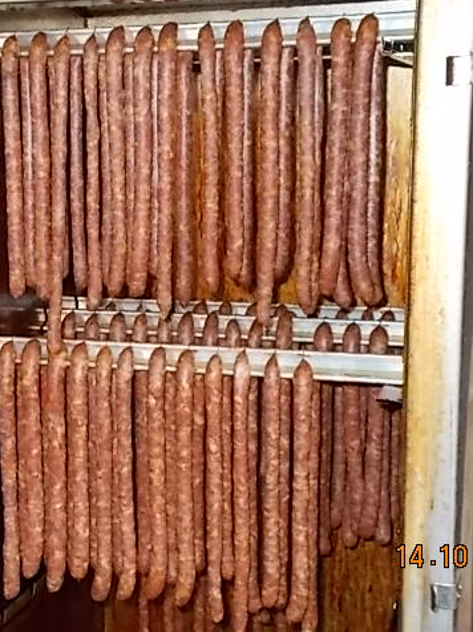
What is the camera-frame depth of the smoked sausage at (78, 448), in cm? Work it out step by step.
Edges: (78, 344), (78, 578)
Physical size parallel to the image plane ≈ 35.6 cm
Size in the image = 578 - 344 = 234 px
Focal length ≈ 1080 px
Depth = focal length * physical size / size in the image = 1080 * 35.6 / 234 = 164.3 cm
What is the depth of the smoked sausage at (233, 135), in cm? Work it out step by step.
Edges: (233, 21), (233, 281)
Physical size parallel to the image plane ≈ 35.9 cm
Size in the image = 281 - 21 = 260 px
Depth = focal length * physical size / size in the image = 1080 * 35.9 / 260 = 149.1 cm
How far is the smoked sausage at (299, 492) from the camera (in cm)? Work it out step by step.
Edges: (304, 361), (297, 623)
Physical size parallel to the image plane ≈ 37.1 cm
Size in the image = sqrt((304 - 297)^2 + (623 - 361)^2) = 262 px
Depth = focal length * physical size / size in the image = 1080 * 37.1 / 262 = 152.9 cm
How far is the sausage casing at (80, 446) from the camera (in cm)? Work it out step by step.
Edges: (78, 344), (78, 578)
Physical size parallel to the image plane ≈ 35.7 cm
Size in the image = 578 - 344 = 234 px
Depth = focal length * physical size / size in the image = 1080 * 35.7 / 234 = 164.8 cm
